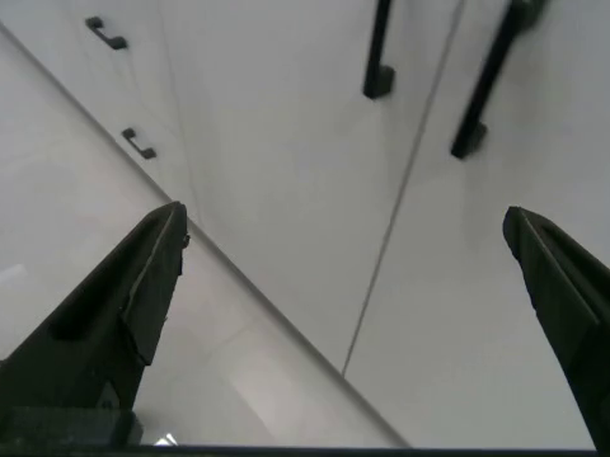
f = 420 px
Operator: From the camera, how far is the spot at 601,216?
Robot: 22.6 cm or so.
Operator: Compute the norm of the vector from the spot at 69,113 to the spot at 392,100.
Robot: Approximately 124.8 cm.
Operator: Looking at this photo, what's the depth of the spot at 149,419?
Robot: Looks like 71.2 cm.
